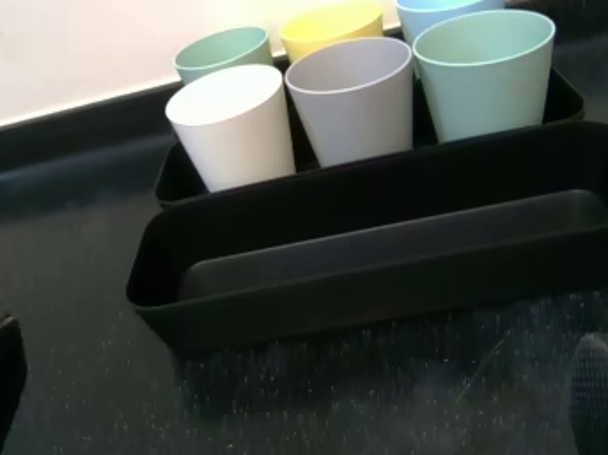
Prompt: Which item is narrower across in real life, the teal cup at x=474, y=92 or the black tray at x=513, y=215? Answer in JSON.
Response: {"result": "teal cup"}

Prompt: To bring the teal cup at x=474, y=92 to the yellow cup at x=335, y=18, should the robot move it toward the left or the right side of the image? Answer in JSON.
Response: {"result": "left"}

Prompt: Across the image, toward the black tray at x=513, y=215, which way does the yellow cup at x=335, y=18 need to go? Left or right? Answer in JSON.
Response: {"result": "right"}

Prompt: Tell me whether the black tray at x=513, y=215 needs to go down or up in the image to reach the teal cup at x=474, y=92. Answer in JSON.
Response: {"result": "up"}

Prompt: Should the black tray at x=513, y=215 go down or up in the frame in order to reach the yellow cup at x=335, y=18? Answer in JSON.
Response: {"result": "up"}

